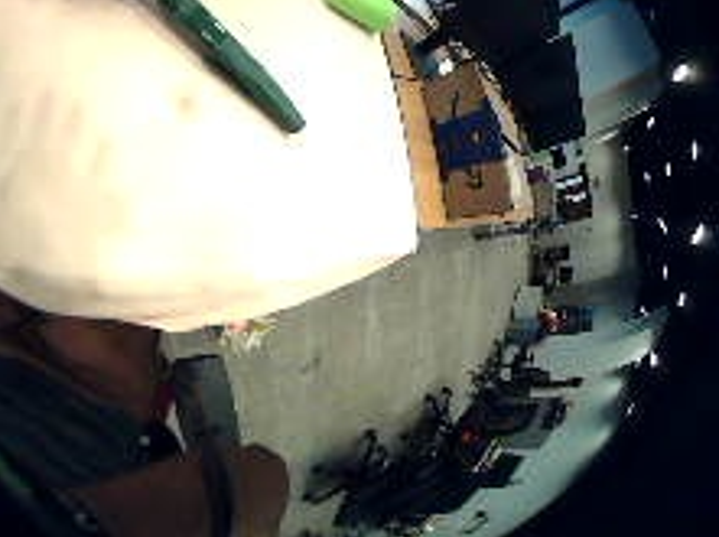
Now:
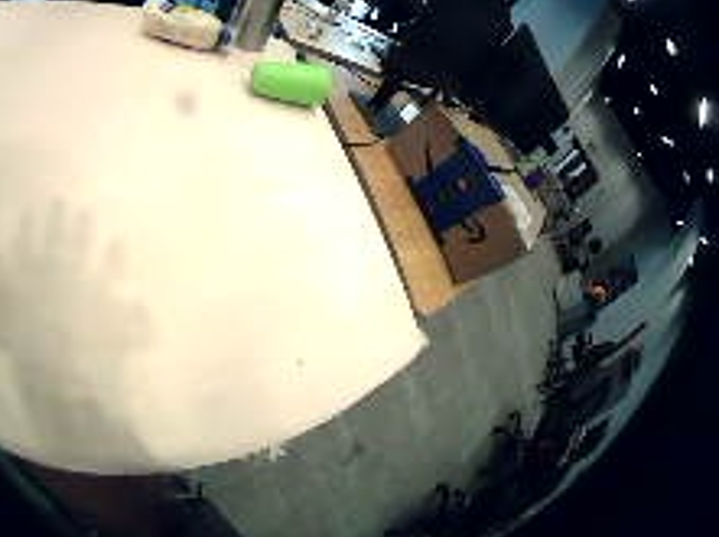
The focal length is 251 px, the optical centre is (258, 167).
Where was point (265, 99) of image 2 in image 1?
[335, 11]
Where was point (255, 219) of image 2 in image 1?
[321, 103]
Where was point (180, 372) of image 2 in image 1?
[255, 204]
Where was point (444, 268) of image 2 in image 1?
[442, 202]
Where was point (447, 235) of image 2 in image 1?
[451, 177]
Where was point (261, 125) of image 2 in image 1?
[333, 33]
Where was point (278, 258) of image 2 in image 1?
[333, 137]
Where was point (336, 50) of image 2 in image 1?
out of view
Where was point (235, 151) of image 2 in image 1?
[312, 47]
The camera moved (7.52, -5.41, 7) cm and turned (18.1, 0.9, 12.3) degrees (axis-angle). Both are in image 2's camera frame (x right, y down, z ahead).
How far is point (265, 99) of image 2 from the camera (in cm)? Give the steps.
Same point in image 1: (335, 11)
Lens distortion: too large to triangulate
Estimated depth ≈ 40.0 cm
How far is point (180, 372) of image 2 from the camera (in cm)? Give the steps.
Same point in image 1: (255, 204)
Lens distortion: too large to triangulate
Estimated depth ≈ 16.7 cm
